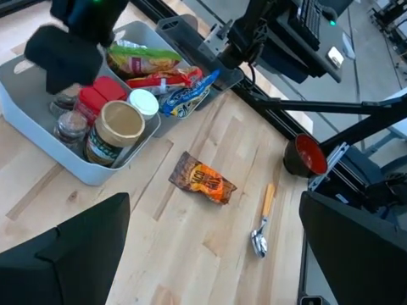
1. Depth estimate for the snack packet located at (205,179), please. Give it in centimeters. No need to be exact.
51 cm
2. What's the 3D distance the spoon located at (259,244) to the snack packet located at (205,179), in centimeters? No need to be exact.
16 cm
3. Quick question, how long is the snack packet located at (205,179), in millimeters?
116 mm
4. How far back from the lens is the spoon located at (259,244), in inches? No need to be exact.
20 in
